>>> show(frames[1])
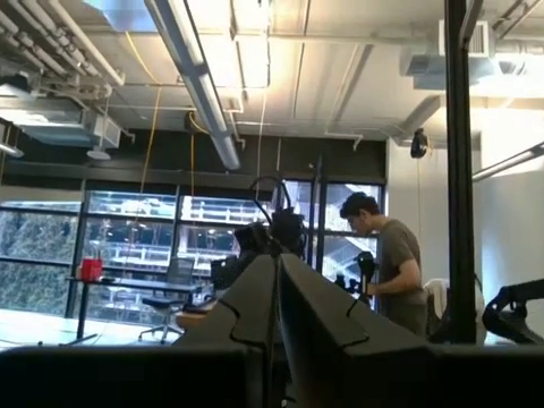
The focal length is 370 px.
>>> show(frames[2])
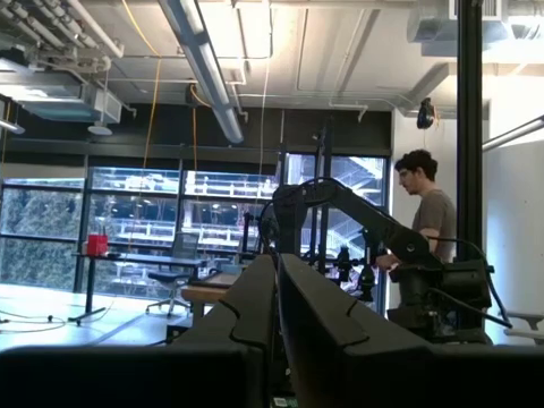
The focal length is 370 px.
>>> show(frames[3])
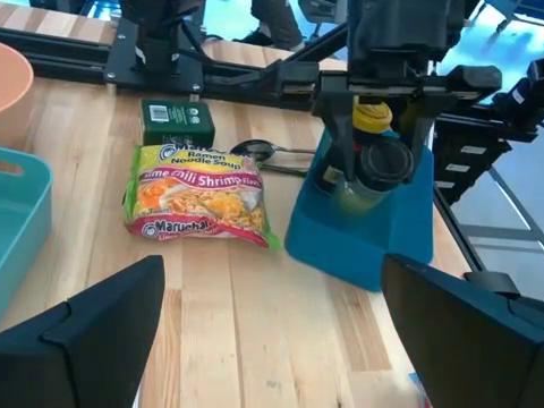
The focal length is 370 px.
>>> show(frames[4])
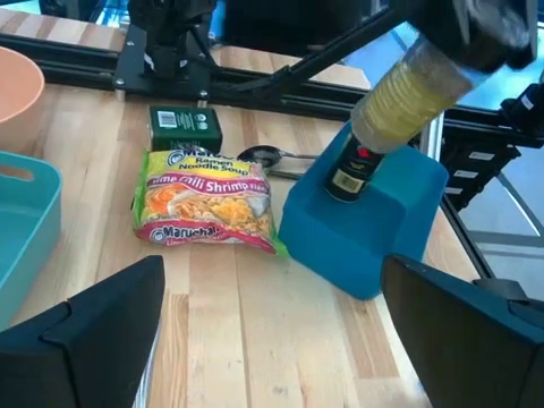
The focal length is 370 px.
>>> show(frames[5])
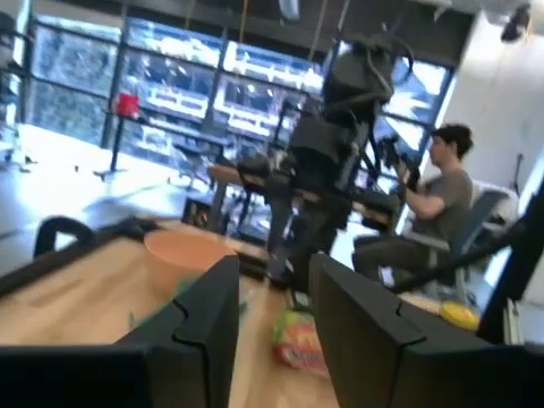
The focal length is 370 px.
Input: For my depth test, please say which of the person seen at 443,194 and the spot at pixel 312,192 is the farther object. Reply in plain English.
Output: Of the person seen at 443,194 and the spot at pixel 312,192, the more remote from the camera is the person seen at 443,194.
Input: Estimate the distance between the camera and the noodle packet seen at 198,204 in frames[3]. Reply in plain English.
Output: Along the camera's viewing axis, the noodle packet seen at 198,204 in frames[3] is 0.33 m out.
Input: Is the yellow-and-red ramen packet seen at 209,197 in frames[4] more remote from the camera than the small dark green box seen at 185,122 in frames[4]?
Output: No.
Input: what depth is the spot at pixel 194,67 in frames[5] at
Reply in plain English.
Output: Looking through the camera, the spot at pixel 194,67 in frames[5] is about 4.43 m away.
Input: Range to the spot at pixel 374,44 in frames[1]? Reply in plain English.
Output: The image puts the spot at pixel 374,44 in frames[1] at a depth of 3.02 m.
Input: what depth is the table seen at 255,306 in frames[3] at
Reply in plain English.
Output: Relative to the camera, the table seen at 255,306 in frames[3] sits at a depth of 0.32 m.
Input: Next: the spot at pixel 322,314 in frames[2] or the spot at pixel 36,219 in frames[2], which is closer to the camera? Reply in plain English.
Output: In the comparison between the spot at pixel 322,314 in frames[2] and the spot at pixel 36,219 in frames[2], the closer to the camera is the spot at pixel 322,314 in frames[2].
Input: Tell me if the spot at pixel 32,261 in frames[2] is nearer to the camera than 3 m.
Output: No.
